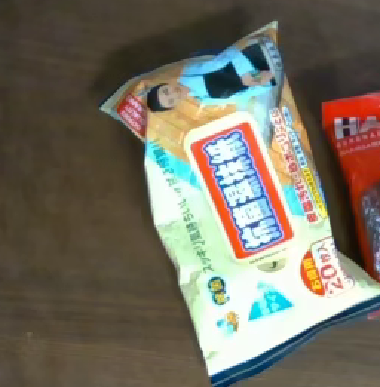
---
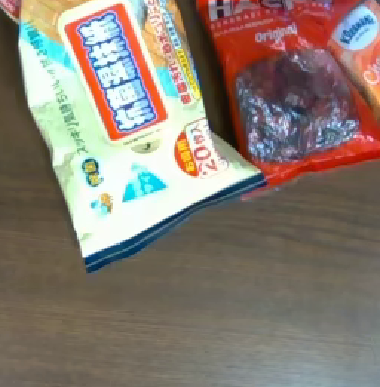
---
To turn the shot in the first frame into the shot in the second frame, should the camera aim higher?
no
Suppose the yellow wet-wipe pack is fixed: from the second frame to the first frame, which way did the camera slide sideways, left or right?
left
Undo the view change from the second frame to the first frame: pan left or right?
right
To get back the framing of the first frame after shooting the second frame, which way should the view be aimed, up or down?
up
